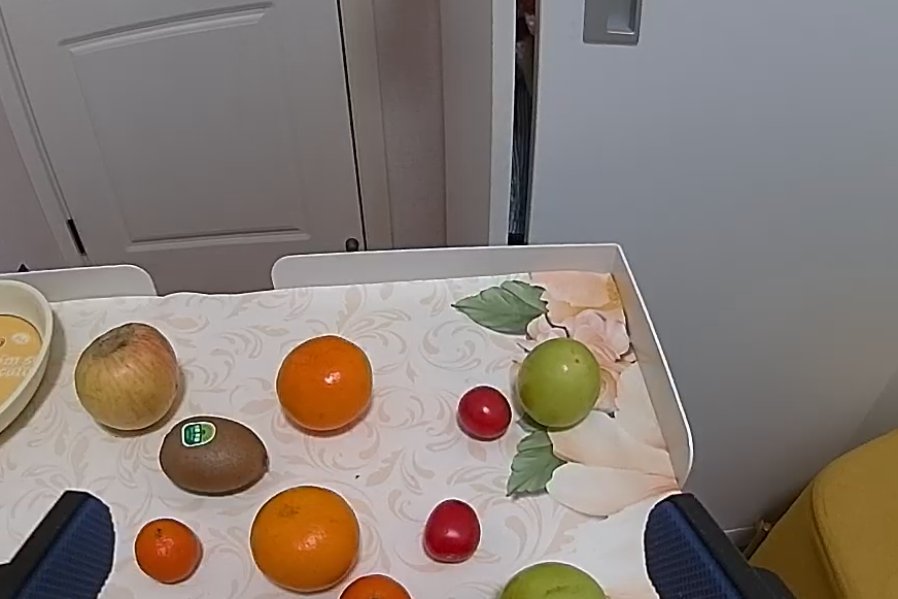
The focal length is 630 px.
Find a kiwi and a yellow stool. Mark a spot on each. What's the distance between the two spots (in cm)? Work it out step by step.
Kiwi: at (215, 457), depth: about 34.9 cm
Yellow stool: at (896, 508), depth: about 59.7 cm
Offset in the image plane: about 80.2 cm
Depth offset = 59.7 - 34.9 = 24.8 cm
Straight-line distance = sqrt(offset in the image plane^2 + depth offset^2) = sqrt(80.2^2 + 24.8^2) = 83.9 cm
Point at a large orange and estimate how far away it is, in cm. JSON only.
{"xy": [307, 536], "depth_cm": 29.7}
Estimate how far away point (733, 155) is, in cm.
47.8
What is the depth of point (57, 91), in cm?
123.2
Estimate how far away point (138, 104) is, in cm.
127.1
